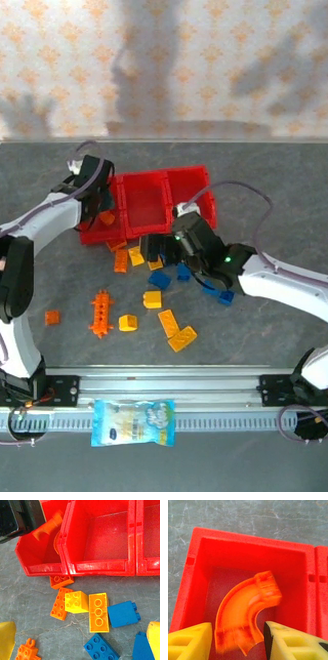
Does the TCP fall short of the curved orange lego located at (244,610) after 25 millimeters along its heading? yes
Estimate the left/right move needed to align the gripper with the curved orange lego located at (244,610). Answer in mm. Number only. Positive means right. 9
